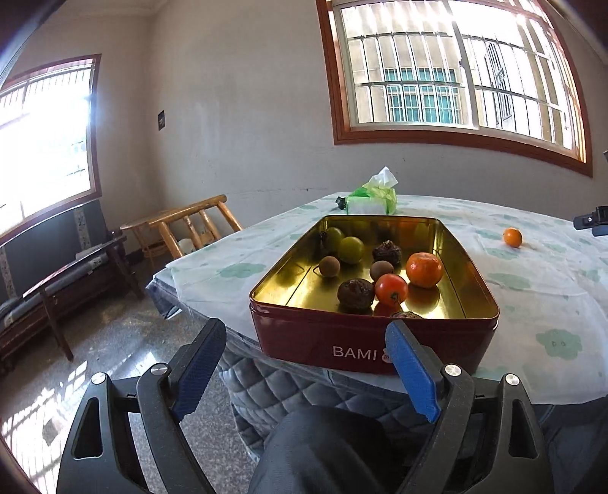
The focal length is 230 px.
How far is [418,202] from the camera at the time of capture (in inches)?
25.11

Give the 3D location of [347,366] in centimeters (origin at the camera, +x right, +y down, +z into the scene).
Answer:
(2.9, 7.4, 14.7)

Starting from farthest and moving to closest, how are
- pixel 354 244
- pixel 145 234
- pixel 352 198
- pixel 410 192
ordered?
pixel 145 234 > pixel 410 192 > pixel 352 198 > pixel 354 244

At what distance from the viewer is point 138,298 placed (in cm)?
146.7

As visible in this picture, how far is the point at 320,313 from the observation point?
5.33 inches

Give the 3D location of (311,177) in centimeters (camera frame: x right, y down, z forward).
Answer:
(3.5, -45.8, 128.6)

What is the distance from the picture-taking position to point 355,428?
153 millimetres

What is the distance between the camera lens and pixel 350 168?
1152 millimetres

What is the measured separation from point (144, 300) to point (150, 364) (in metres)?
0.753

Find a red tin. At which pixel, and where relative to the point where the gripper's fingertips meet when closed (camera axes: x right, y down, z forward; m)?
(342, 342), offset (0.024, 0.019, 0.008)

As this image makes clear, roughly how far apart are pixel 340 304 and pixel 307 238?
93mm

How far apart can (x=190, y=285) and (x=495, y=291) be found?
0.365 metres

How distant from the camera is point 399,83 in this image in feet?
3.259

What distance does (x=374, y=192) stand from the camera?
0.483 m

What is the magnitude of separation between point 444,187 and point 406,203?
1.694 feet

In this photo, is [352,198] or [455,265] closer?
[455,265]

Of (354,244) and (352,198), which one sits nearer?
(354,244)

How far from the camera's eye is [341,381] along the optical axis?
158 mm
